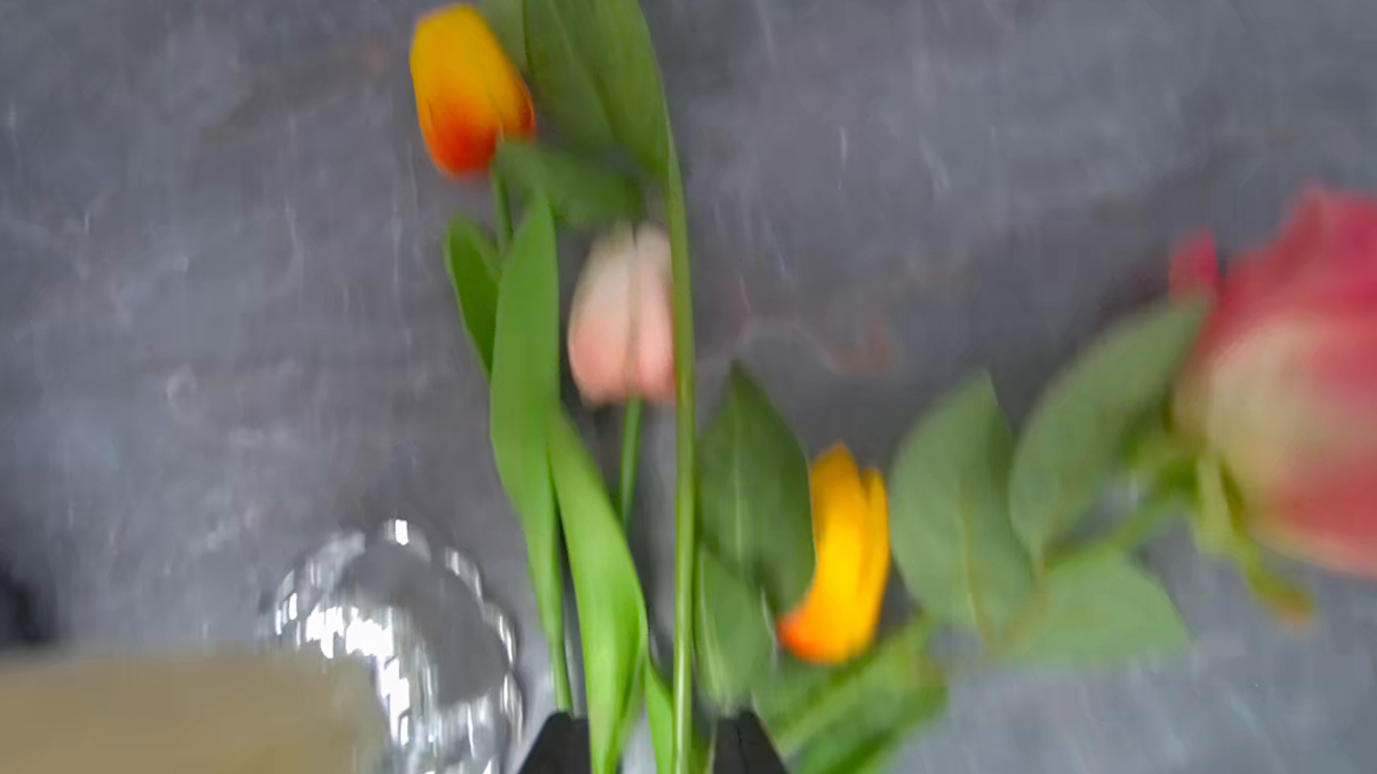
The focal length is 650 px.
If the robot grabbed the pink tulip at (623,291) when it meant to grab the orange tulip at (830,627), did it err to the left or right?
[A] left
[B] right
Answer:
[A] left
Cropping slivers off the image's lower edge, which object is lost sooner, the pink tulip at (623,291) or the orange tulip at (830,627)?
[A] the orange tulip
[B] the pink tulip
Answer:
[A] the orange tulip
Sweeping across the picture rightward, which of the pink tulip at (623,291) or the orange tulip at (830,627) gets touched first?
[A] the orange tulip
[B] the pink tulip
Answer:
[B] the pink tulip
